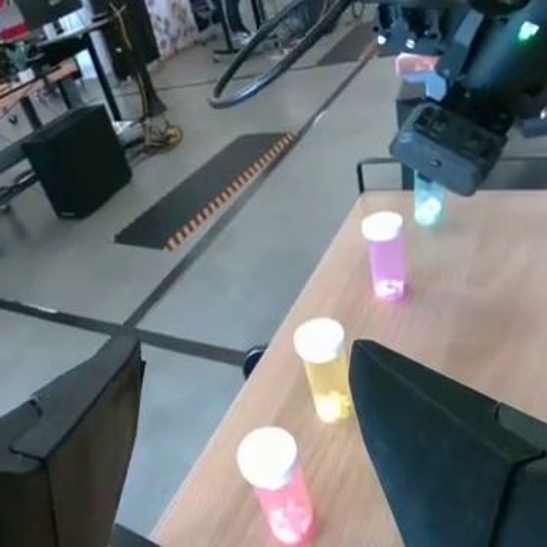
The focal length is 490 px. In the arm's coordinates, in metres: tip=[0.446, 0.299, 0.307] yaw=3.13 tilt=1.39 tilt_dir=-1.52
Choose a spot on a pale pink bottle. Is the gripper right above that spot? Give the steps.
Pale pink bottle: at (271, 470)
Going straight down, the gripper lands: below the picture
Gap right in the picture ≈ -0.018 m
Gap up in the picture ≈ 0.053 m
Picture right, in the arm's axes = (cos(yaw), sin(yaw)) = (cos(3.13), sin(3.13)) = (-1.000, 0.012)
Picture up, in the arm's axes = (-sin(yaw), cos(yaw)) = (-0.012, -1.000)
Move = gap right * picture right + gap up * picture up = -0.018 * (-1.000, 0.012) + 0.053 * (-0.012, -1.000) = (0.017, -0.053) m
New position = tip + move = (0.446, 0.299) + (0.017, -0.053) = (0.463, 0.246) m
Length of the move = sqrt(0.017^2 + (-0.053)^2) = 0.056 m
Lined up (within 0.02 m)? 0.056 >= 0.02, so no
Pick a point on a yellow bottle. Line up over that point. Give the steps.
Yellow bottle: at (318, 336)
Going straight down, the gripper lands: below the picture
Gap right in the picture ≈ 0.018 m
Gap up in the picture ≈ 0.125 m
Picture right, in the arm's axes = (cos(yaw), sin(yaw)) = (cos(3.13), sin(3.13)) = (-1.000, 0.012)
Picture up, in the arm's axes = (-sin(yaw), cos(yaw)) = (-0.012, -1.000)
Move = gap right * picture right + gap up * picture up = 0.018 * (-1.000, 0.012) + 0.125 * (-0.012, -1.000) = (-0.019, -0.125) m
New position = tip + move = (0.446, 0.299) + (-0.019, -0.125) = (0.427, 0.174) m
Length of the move = sqrt((-0.019)^2 + (-0.125)^2) = 0.126 m
Lined up before the move (within 0.02 m)? 0.126 >= 0.02, so no
